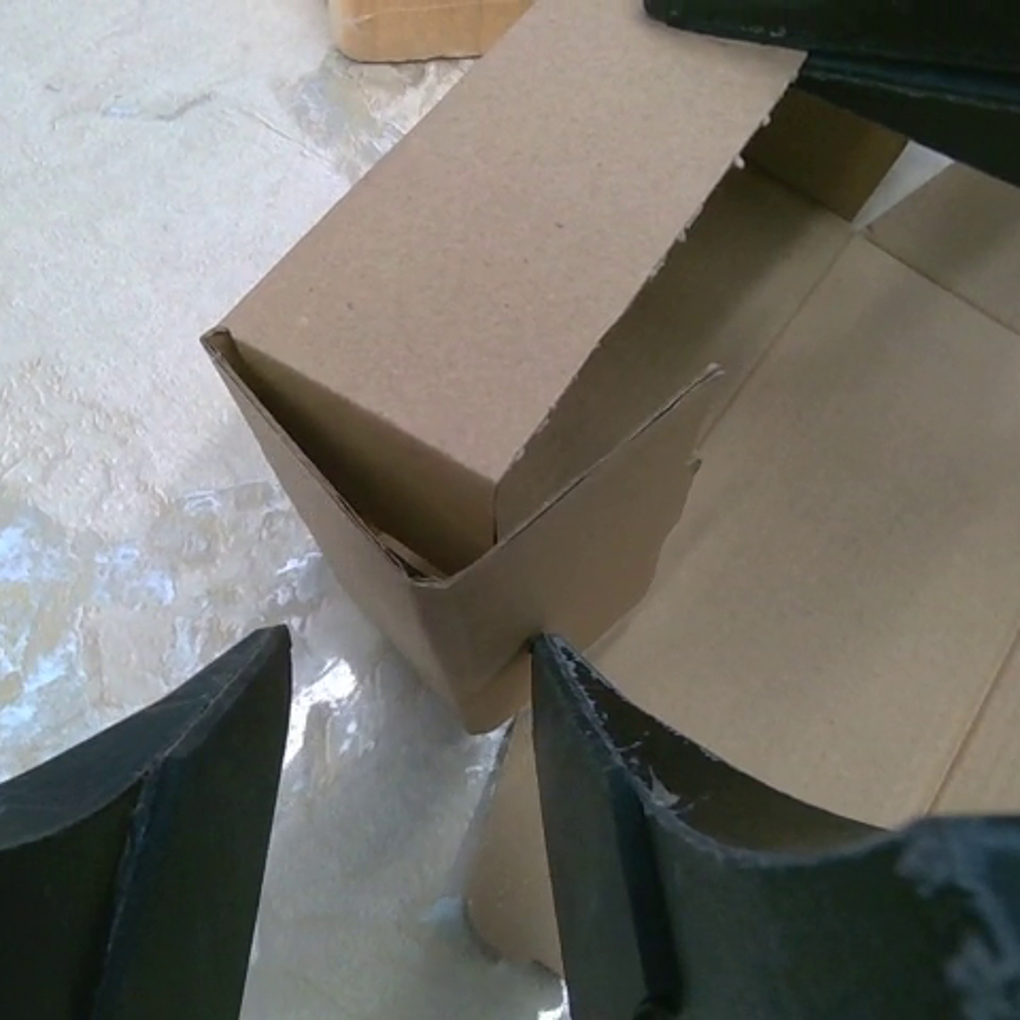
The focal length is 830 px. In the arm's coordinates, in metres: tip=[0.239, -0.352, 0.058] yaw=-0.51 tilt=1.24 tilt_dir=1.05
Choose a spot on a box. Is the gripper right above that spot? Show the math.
Box: at (464, 383)
Where the gripper would land: (413, 699)
Gap right in the picture ≈ 0.008 m
Gap up in the picture ≈ 0.025 m
Picture right, in the arm's axes = (cos(yaw), sin(yaw)) = (cos(-0.51), sin(-0.51)) = (0.873, -0.488)
Picture up, in the arm's axes = (-sin(yaw), cos(yaw)) = (0.488, 0.873)
Move = gap right · picture right + gap up · picture up = 0.008 · (0.873, -0.488) + 0.025 · (0.488, 0.873) = (0.019, 0.018) m
Target = tip + move = (0.239, -0.352) + (0.019, 0.018) = (0.258, -0.334) m
Length of the move = √(0.019² + 0.018²) = 0.026 m
Lined up (within 0.02 m)? 0.026 ≥ 0.02, so no
